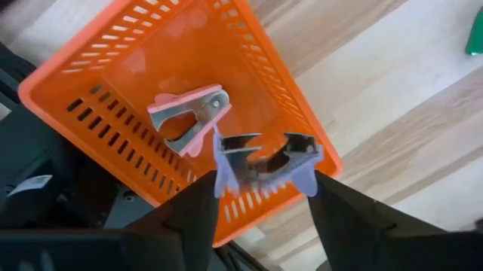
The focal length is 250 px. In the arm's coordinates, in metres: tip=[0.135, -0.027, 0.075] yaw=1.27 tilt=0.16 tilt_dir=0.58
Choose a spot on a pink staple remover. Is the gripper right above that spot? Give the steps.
Pink staple remover: pixel (189, 116)
Spot straight below the gripper: (241, 111)
Error right in the picture: about -0.039 m
Error up in the picture: about 0.000 m
Picture right, in the arm's axes = (cos(yaw), sin(yaw)) = (cos(1.27), sin(1.27)) = (0.296, 0.955)
Picture up, in the arm's axes = (-sin(yaw), cos(yaw)) = (-0.955, 0.296)
Move = error right * picture right + error up * picture up = -0.039 * (0.296, 0.955) + 0.000 * (-0.955, 0.296) = (-0.012, -0.037) m
Target = tip + move = (0.135, -0.027) + (-0.012, -0.037) = (0.123, -0.064) m
Length of the move = sqrt((-0.012)^2 + (-0.037)^2) = 0.039 m
Lined up (within 0.02 m)? 0.039 >= 0.02, so no
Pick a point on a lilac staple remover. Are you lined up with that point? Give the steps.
Lilac staple remover: pixel (264, 162)
Spot straight below the gripper: (241, 111)
Error right in the picture: about -0.003 m
Error up in the picture: about 0.018 m (measured parallel to the ground, though from here the point appears below the landing spot)
Picture right, in the arm's axes = (cos(yaw), sin(yaw)) = (cos(1.27), sin(1.27)) = (0.296, 0.955)
Picture up, in the arm's axes = (-sin(yaw), cos(yaw)) = (-0.955, 0.296)
Move = error right * picture right + error up * picture up = -0.003 * (0.296, 0.955) + 0.018 * (-0.955, 0.296) = (-0.018, 0.002) m
Target = tip + move = (0.135, -0.027) + (-0.018, 0.002) = (0.117, -0.025) m
Length of the move = sqrt((-0.018)^2 + 0.002^2) = 0.018 m
Lined up (within 0.02 m)? 0.018 < 0.02, so yes
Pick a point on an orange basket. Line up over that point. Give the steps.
Orange basket: pixel (91, 83)
Spot straight below the gripper: (241, 111)
Error right in the picture: about -0.096 m
Error up in the picture: about 0.031 m
Picture right, in the arm's axes = (cos(yaw), sin(yaw)) = (cos(1.27), sin(1.27)) = (0.296, 0.955)
Picture up, in the arm's axes = (-sin(yaw), cos(yaw)) = (-0.955, 0.296)
Move = error right * picture right + error up * picture up = -0.096 * (0.296, 0.955) + 0.031 * (-0.955, 0.296) = (-0.058, -0.083) m
Target = tip + move = (0.135, -0.027) + (-0.058, -0.083) = (0.077, -0.110) m
Length of the move = sqrt((-0.058)^2 + (-0.083)^2) = 0.101 m
Lined up before the move (within 0.02 m)? 0.101 >= 0.02, so no
